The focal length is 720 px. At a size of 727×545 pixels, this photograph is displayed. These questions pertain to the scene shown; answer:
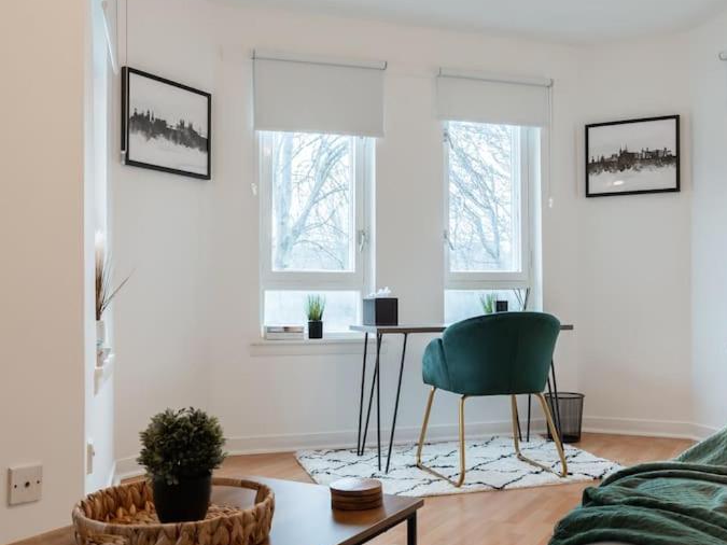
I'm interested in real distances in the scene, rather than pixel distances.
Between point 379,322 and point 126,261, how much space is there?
1361mm

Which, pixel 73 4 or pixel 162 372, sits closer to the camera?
pixel 73 4

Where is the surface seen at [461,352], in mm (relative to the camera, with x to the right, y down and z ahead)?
(480, 391, 3467)

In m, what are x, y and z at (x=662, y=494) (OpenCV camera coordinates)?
(0.59, 0.44, 1.37)

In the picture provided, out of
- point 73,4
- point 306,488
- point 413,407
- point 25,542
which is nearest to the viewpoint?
point 25,542

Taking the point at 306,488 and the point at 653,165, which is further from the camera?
the point at 653,165

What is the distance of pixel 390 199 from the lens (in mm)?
4563

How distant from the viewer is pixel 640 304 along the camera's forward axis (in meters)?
4.68

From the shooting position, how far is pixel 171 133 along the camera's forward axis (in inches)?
158

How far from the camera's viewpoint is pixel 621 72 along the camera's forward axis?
15.7 feet

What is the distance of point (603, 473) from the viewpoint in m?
3.55

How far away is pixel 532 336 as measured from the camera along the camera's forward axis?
343cm

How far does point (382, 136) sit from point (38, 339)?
2.95 metres

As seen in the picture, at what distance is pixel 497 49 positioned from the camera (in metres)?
4.80

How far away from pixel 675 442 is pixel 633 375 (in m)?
0.51

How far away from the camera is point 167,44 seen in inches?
160

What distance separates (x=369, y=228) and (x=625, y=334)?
6.08 ft

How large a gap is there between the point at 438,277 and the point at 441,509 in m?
1.92

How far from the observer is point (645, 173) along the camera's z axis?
465cm

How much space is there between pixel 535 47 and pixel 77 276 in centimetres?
375

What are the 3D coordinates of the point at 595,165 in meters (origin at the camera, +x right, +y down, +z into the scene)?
(1.57, -0.72, 4.81)

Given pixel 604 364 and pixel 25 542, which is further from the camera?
pixel 604 364

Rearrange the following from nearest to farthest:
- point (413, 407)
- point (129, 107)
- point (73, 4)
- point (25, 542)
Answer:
point (25, 542)
point (73, 4)
point (129, 107)
point (413, 407)
